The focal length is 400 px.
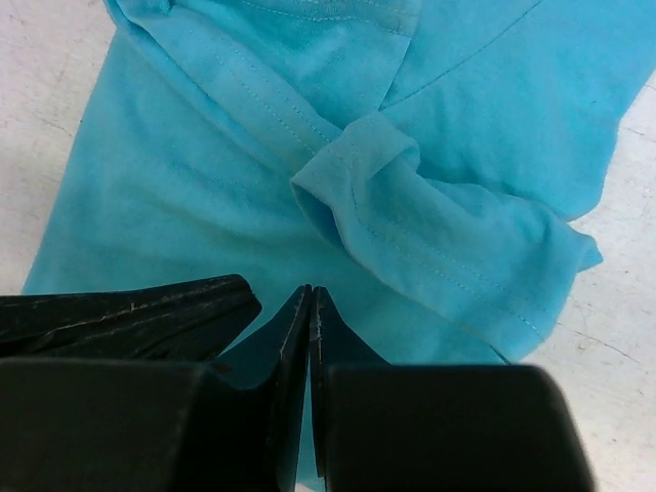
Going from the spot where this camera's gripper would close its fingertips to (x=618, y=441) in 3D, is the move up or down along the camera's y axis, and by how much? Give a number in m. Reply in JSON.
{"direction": "down", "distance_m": 0.067}

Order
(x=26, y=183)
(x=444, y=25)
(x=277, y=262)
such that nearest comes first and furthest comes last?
(x=444, y=25) < (x=277, y=262) < (x=26, y=183)

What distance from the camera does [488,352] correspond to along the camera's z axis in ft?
0.47

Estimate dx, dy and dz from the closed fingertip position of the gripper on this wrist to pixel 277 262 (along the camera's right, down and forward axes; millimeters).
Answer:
(-15, -12, 15)

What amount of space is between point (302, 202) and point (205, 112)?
5.4cm

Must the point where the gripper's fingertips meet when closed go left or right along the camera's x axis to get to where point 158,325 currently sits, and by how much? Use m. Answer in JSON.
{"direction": "left", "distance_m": 0.042}

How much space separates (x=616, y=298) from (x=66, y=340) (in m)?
0.20

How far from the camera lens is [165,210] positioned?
0.16m

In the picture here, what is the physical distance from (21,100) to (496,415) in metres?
0.23

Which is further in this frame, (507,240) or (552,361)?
(552,361)

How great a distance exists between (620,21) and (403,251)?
0.368 ft

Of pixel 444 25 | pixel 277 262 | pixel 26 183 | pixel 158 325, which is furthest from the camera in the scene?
pixel 26 183

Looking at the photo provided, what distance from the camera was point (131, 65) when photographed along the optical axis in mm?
157

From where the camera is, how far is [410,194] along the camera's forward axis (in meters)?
0.12

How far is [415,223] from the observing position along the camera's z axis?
12.7 centimetres

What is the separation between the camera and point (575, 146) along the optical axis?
0.14 m

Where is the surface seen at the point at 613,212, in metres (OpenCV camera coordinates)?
(0.114, -0.016, 0.159)

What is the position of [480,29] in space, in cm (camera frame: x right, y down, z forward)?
(5.3, -7.8, 14.0)

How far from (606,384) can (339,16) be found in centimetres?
18.4

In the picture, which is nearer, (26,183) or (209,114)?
(209,114)

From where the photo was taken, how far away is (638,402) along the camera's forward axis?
6.77 inches

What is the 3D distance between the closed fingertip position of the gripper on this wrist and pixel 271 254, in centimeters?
2.7

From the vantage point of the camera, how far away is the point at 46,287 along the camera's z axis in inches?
7.00

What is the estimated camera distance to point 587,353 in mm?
171

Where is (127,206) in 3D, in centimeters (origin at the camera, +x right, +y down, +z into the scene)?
(-8.3, -1.9, 16.5)

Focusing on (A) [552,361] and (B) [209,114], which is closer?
(B) [209,114]

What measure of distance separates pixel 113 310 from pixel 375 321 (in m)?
0.09
